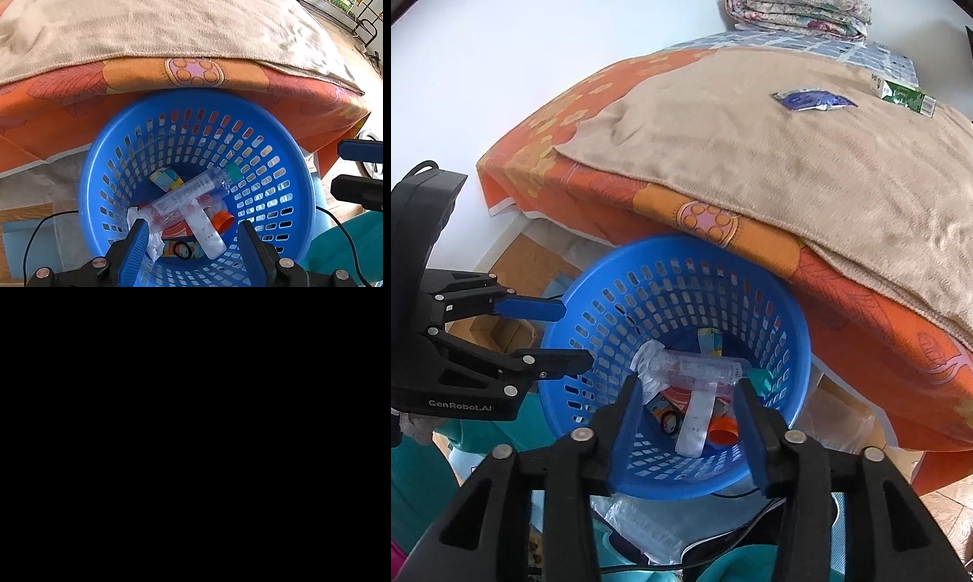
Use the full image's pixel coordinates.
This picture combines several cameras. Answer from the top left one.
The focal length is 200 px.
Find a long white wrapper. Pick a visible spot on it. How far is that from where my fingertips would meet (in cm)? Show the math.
Where the fingertips would meet: pixel (191, 225), depth: about 13.1 cm
Long white wrapper: pixel (205, 231), depth: about 35.4 cm
Forward = object depth - fingertip depth = 35.4 - 13.1 = 22.3 cm
Right of the fingertips: about 2.6 cm
Down from the fingertips: about 7.1 cm
Total distance = sqrt(forward^2 + right^2 + down^2) = sqrt(22.3^2 + 2.6^2 + 7.1^2) = 23.5 cm
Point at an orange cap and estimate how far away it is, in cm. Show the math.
Location: (223, 221)
Edges: (215, 228), (230, 213)
Apparent size = sqrt((230 - 215)^2 + (228 - 213)^2) = 21 px
True size: about 4.0 cm
Depth = focal length * true size / apparent size = 200 * 4.0 / 21 = 38.1 cm
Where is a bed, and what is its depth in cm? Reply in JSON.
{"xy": [28, 111], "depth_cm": 13.1}
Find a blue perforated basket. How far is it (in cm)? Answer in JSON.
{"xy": [297, 202], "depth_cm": 21.8}
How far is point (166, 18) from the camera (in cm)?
17.7
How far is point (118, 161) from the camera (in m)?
0.230
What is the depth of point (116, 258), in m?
0.080
